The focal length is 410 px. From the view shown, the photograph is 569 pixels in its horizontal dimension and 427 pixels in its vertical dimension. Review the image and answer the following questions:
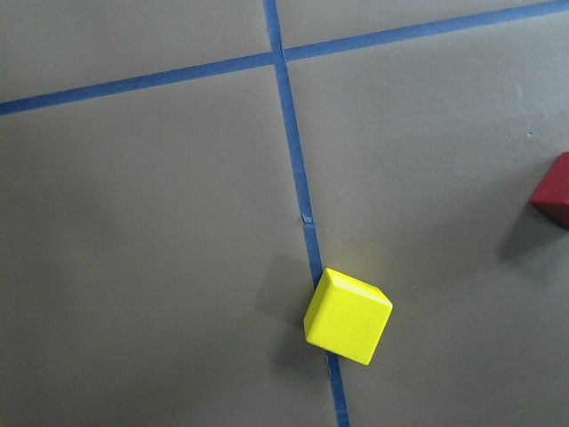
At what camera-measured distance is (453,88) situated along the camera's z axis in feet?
1.091

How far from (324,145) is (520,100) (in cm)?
16.2

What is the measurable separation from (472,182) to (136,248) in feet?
0.924

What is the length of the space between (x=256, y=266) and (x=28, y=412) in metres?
0.235

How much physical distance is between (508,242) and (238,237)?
0.223 m

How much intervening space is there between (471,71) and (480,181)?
0.089 m

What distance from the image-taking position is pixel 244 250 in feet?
1.124

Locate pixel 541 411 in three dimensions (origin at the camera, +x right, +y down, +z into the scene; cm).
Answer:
(22.0, 16.7, 35.1)

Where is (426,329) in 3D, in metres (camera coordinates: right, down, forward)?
(0.118, 0.095, 0.347)

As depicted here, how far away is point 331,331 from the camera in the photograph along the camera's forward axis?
11.70 inches

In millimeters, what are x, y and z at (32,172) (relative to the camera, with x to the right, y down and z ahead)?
(-208, -36, 339)

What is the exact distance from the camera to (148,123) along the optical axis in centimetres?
33.6

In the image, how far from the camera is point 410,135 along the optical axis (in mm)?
335

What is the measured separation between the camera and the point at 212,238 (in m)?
0.342

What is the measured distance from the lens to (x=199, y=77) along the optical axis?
333mm

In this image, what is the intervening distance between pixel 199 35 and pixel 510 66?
25.1cm

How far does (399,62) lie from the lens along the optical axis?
0.331m

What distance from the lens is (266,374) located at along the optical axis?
13.79 inches

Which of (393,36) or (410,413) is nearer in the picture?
(393,36)
